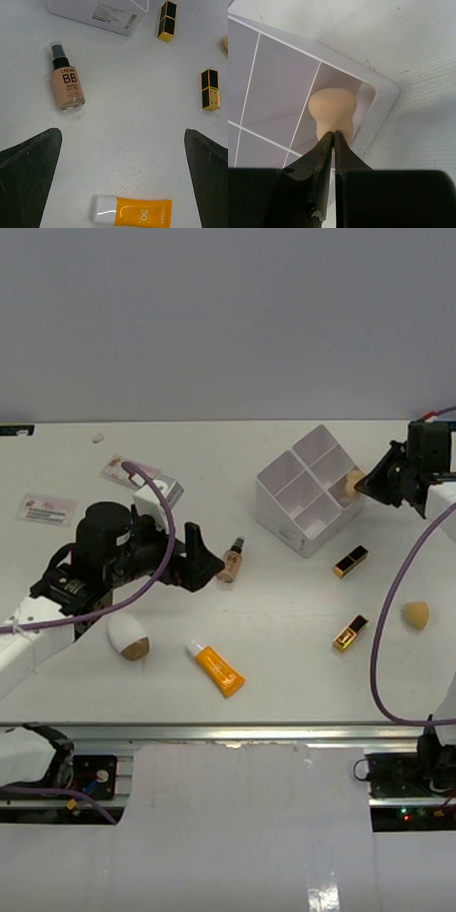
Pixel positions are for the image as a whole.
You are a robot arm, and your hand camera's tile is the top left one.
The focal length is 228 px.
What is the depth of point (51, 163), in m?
0.14
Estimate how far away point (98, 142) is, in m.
0.33
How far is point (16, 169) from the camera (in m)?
0.09
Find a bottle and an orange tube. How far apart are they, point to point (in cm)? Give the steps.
Bottle: pixel (66, 83), depth ≈ 30.3 cm
Orange tube: pixel (133, 213), depth ≈ 30.5 cm
Offset across the image ≈ 19.6 cm
Depth offset = 30.5 - 30.3 = 0.2 cm
Distance = √(offset across the image² + depth offset²) = √(19.6² + 0.2²) = 19.6 cm
